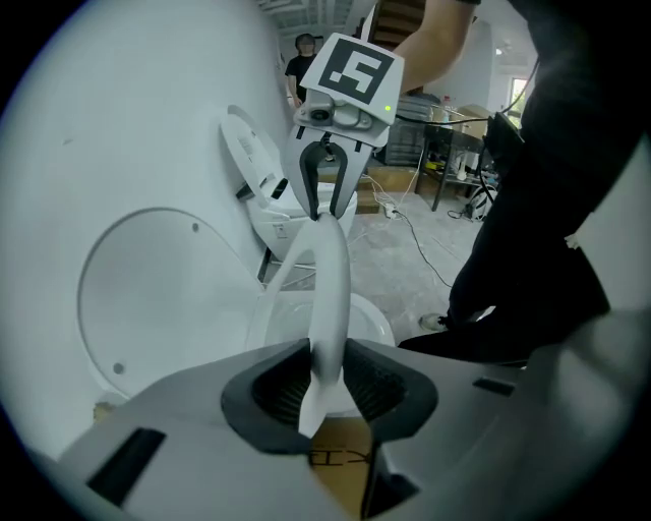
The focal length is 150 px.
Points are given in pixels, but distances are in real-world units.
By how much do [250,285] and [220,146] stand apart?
743 millimetres

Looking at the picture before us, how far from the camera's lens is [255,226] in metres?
0.905

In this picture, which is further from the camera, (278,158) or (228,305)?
(278,158)

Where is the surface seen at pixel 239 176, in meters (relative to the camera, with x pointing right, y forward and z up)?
(-0.517, 0.785, 0.519)

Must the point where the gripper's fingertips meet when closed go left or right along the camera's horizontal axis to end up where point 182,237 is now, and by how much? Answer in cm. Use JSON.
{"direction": "left", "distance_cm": 27.8}

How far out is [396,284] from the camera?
0.960 metres

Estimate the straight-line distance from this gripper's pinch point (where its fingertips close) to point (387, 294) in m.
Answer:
0.914

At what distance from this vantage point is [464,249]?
107.3 cm

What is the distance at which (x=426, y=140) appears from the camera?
1.356 meters

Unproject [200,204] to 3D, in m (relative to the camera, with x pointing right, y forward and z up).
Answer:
(-0.507, 0.504, 0.238)

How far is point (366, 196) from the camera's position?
151.5cm

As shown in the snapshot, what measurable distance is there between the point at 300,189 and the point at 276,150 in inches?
40.26

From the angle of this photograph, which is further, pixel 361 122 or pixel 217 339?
pixel 217 339

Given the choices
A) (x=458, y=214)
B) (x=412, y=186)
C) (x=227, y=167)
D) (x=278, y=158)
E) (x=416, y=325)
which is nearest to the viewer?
(x=227, y=167)

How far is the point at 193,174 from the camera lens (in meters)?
0.447

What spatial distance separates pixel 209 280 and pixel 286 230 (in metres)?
0.621

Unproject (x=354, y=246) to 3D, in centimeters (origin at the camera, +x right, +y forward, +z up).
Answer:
(23.4, 120.4, 12.4)

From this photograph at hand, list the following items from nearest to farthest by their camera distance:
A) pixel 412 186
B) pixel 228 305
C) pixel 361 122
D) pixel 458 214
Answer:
1. pixel 361 122
2. pixel 228 305
3. pixel 458 214
4. pixel 412 186

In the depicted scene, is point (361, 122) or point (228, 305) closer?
point (361, 122)

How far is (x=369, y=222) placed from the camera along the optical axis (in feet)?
4.523

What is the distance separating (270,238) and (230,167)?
480 mm

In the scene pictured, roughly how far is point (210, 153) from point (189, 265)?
63.9 cm

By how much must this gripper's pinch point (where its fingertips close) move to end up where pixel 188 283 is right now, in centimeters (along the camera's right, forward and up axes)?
(-26.9, 12.6, 1.3)

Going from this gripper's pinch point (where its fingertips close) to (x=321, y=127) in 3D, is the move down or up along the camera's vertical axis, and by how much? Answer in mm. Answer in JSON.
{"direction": "up", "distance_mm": 202}

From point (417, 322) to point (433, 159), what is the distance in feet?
7.377

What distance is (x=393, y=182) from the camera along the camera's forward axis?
1669 mm

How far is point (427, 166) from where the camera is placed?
1480 millimetres
